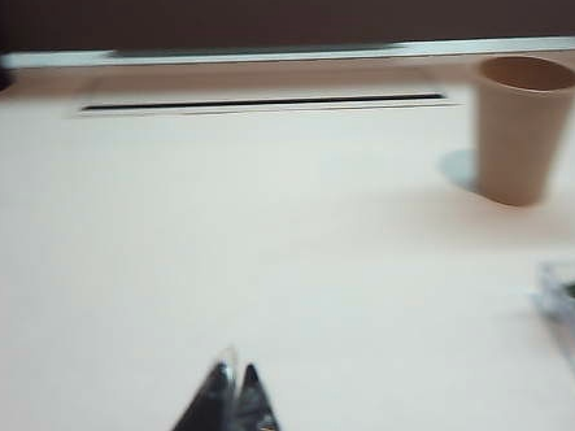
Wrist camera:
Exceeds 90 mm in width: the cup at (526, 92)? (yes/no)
no
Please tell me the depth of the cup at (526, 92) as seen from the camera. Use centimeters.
37.2
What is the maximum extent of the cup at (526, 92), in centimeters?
10.7
